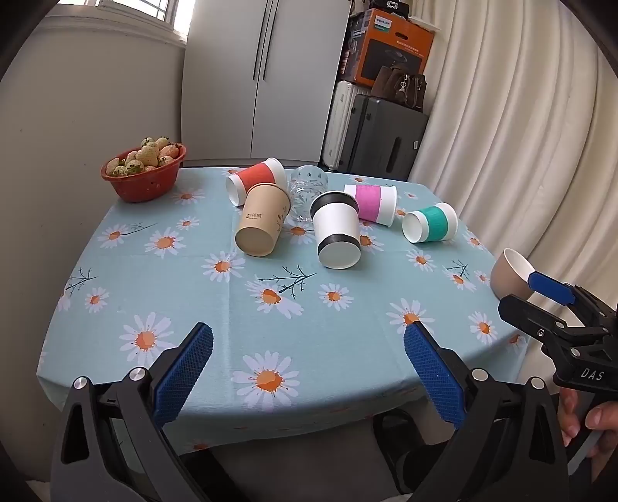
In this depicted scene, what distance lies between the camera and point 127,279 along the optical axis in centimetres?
23.9

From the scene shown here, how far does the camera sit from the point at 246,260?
305mm

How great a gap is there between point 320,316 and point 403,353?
0.340ft

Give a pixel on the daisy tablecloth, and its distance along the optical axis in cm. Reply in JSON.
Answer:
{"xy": [216, 294], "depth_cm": 25.6}

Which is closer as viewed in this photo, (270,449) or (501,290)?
(501,290)

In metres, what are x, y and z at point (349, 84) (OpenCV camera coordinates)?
(0.237, -1.068, 1.167)

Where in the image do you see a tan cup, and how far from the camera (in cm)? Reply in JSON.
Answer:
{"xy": [510, 274], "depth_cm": 29.1}

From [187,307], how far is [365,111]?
1.282 m

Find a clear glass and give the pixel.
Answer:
(307, 191)

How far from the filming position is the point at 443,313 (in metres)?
0.288

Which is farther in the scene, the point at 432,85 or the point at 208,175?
the point at 432,85

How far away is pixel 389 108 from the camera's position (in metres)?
0.998

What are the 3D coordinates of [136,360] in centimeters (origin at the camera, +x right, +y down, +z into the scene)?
(-17.2, 10.0, 17.3)

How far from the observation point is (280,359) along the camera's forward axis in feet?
0.700

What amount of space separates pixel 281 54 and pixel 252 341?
1.604 metres

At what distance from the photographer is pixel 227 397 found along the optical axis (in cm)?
17.4

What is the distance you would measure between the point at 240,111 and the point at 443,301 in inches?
61.71

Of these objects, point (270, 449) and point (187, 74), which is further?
point (187, 74)

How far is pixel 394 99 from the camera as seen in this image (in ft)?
3.323

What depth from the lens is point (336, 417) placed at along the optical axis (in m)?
0.273
